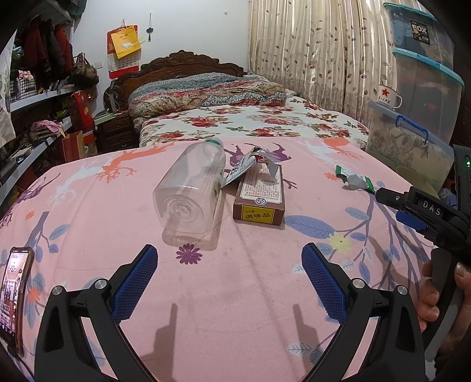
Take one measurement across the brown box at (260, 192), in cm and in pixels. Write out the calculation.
Actual size ≈ 5.8 cm
Endpoints: (237, 189), (283, 195)
Size in pixels = √((283 − 237)² + (195 − 189)²) = 46 px
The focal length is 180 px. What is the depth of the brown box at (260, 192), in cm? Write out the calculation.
Depth = focal length × actual size ÷ size in pixels = 180 × 5.8 ÷ 46 = 22.7 cm
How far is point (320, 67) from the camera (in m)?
1.168
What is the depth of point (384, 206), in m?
0.243
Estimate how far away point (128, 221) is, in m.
0.210
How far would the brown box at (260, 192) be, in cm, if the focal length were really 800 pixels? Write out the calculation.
Depth = focal length × actual size ÷ size in pixels = 800 × 5.8 ÷ 46 = 100.9 cm
